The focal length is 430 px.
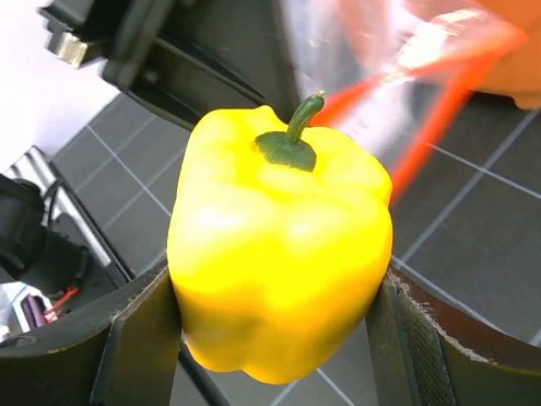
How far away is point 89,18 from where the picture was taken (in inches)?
5.07

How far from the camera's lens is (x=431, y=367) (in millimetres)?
80

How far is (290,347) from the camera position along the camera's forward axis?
12.2 cm

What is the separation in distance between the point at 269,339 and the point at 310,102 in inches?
2.70

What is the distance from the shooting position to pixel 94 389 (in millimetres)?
77

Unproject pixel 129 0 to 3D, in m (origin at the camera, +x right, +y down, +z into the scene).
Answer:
(-0.045, -0.064, 0.139)

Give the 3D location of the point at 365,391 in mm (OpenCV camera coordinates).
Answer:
(69, 137, 304)

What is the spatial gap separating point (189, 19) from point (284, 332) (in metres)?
0.11

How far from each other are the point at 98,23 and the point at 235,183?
0.229 feet

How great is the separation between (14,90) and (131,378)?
0.70 meters

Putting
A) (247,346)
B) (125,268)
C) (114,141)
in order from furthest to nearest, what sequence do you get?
(114,141) → (125,268) → (247,346)

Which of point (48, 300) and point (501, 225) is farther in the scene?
point (48, 300)

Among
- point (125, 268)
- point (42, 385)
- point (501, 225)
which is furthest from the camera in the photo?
point (125, 268)

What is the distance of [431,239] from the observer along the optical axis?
34.5cm

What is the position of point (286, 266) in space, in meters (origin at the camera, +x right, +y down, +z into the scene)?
(0.004, 0.016, 0.106)

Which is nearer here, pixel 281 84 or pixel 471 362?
pixel 471 362

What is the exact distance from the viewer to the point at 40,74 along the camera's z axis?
664 millimetres

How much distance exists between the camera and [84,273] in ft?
1.57

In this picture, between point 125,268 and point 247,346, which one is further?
point 125,268

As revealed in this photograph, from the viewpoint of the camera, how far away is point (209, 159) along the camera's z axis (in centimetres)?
11.8

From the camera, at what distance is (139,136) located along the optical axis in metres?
0.60

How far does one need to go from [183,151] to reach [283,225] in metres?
0.46

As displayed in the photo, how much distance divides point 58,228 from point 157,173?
148mm
